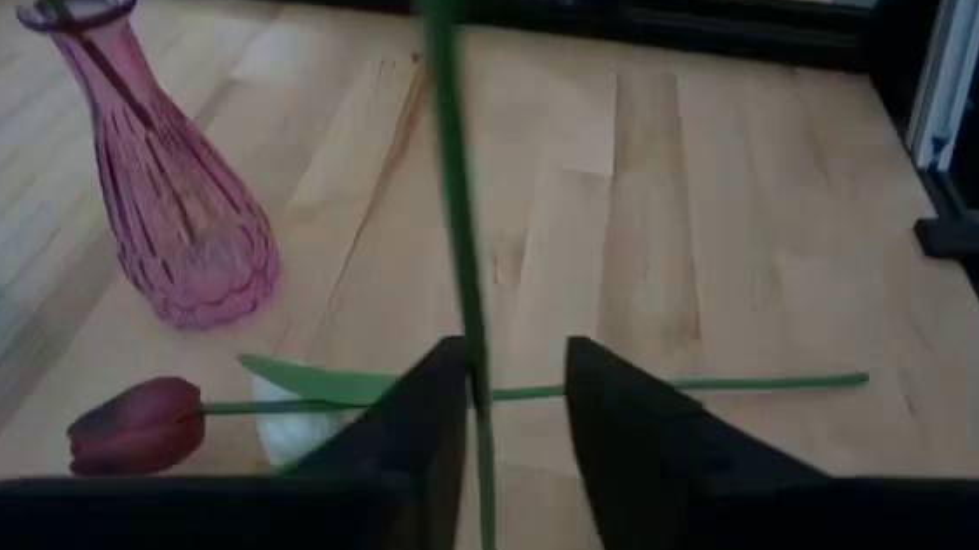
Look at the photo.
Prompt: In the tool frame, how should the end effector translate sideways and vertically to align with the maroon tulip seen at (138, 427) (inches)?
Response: It's 5.1 inches left and 2.7 inches down in the gripper's frame.

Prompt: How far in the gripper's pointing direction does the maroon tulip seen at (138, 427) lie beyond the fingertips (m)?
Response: Roughly 0.074 metres ahead of the tips.

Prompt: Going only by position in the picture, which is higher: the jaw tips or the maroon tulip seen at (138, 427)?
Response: The jaw tips are higher in the picture.

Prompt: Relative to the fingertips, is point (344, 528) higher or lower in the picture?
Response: Point (344, 528) is lower in the picture.

